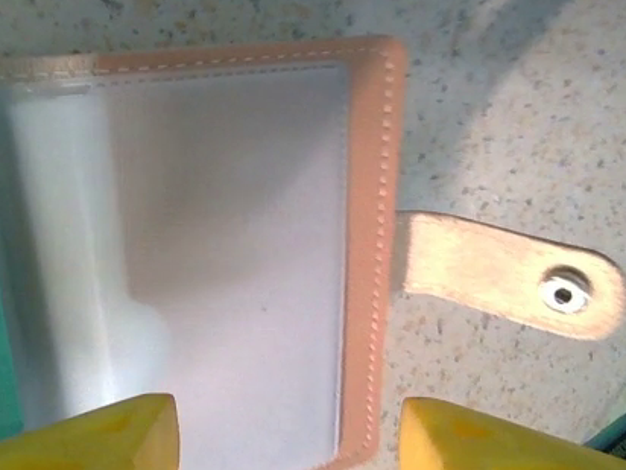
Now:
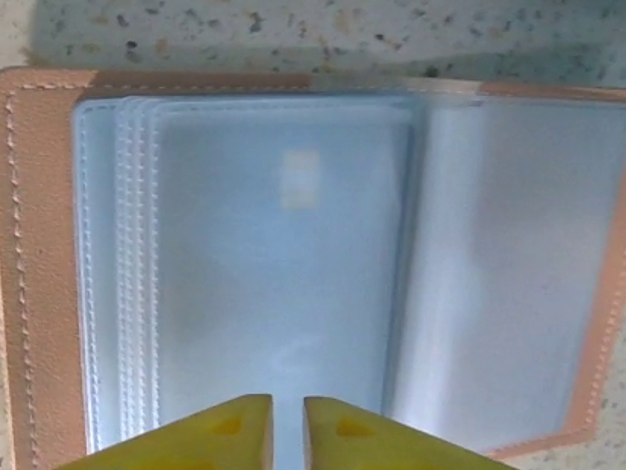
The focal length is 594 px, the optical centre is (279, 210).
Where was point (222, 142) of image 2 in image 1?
out of view
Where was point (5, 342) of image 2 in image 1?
out of view
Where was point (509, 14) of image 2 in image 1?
out of view
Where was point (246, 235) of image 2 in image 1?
out of view
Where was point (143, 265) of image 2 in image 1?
out of view
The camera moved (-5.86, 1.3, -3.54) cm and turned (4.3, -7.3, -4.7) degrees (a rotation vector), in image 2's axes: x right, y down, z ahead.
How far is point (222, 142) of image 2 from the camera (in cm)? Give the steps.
Same point in image 1: out of view, so can't triangulate
Estimated depth ≈ 10.1 cm
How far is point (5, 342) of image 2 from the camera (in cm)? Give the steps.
Same point in image 1: out of view, so can't triangulate
Estimated depth ≈ 10.0 cm
